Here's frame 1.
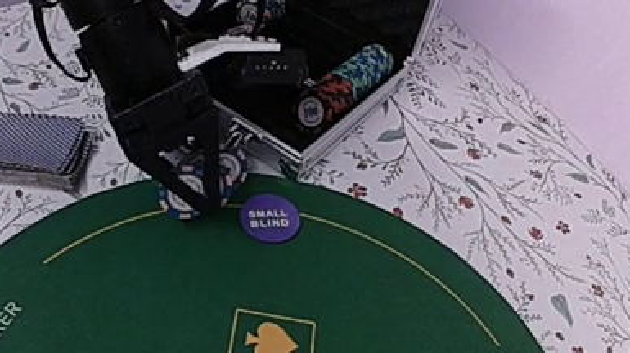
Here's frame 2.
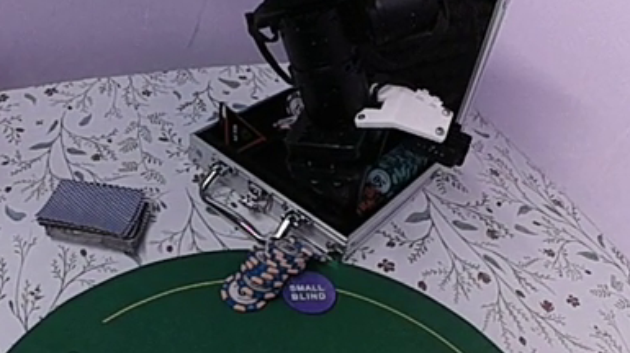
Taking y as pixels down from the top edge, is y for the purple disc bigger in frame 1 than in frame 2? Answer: no
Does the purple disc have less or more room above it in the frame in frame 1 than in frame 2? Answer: less
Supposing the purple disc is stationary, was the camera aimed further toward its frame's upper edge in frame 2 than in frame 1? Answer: yes
